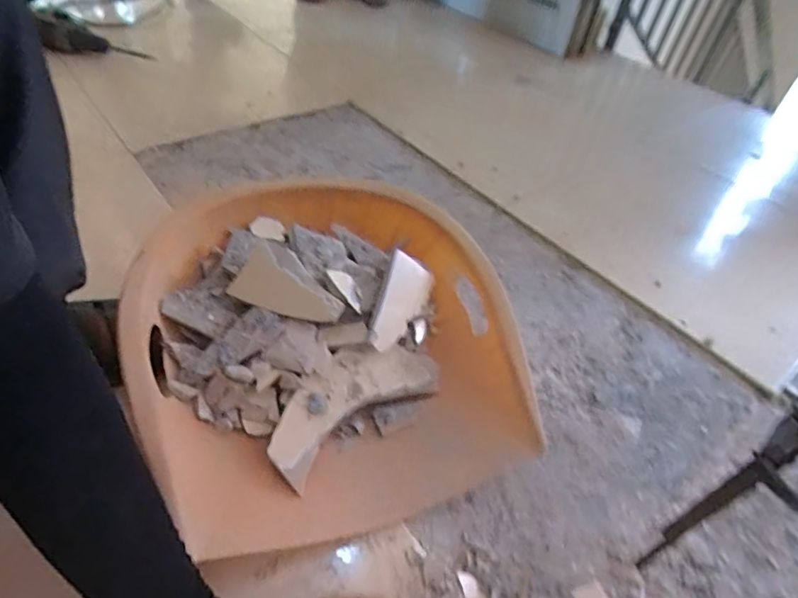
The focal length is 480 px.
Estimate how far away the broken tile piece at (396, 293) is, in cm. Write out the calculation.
Opposite edges: (412, 257), (380, 351)
True size ~ 12.1 cm
Size in the image = sqrt((412 - 380)**2 + (351 - 257)**2) = 99 px
Depth = focal length * true size / size in the image = 480 * 12.1 / 99 = 58.7 cm
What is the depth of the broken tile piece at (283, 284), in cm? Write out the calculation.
Opposite edges: (244, 262), (337, 321)
True size ~ 12.5 cm
Size in the image = sqrt((337 - 244)**2 + (321 - 262)**2) = 110 px
Depth = focal length * true size / size in the image = 480 * 12.5 / 110 = 54.5 cm
